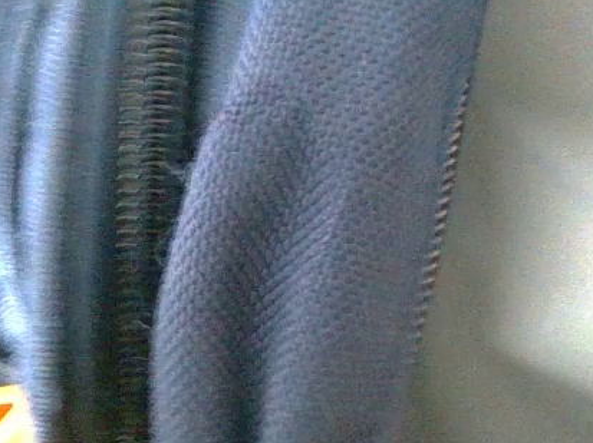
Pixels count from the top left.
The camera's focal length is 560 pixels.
Prompt: Taking depth into account, what's the distance between point (194,324) and point (269,124) in cm? Roughly is fine.
Response: About 2cm.

Prompt: Taking depth into account, what's the distance between point (174,53) and point (359,432) in cm? Roughly is fine.
Response: About 5cm.

Prompt: Taking depth into account, what's the distance between point (148,46) and point (203,354) in cm? Roughly is fine.
Response: About 4cm.

Prompt: Point (269,124) is how far from the camera in cm? Roughly is fine.
Response: Roughly 5cm.

Prompt: Tell me the distance between the camera and point (174,53). Report lengths in cm. Roughly is fine.
Response: I'd estimate 7cm.

Prompt: What's the z-distance of point (203,354) from the camera in cm? Roughly is fine.
Response: Depth: 5cm.

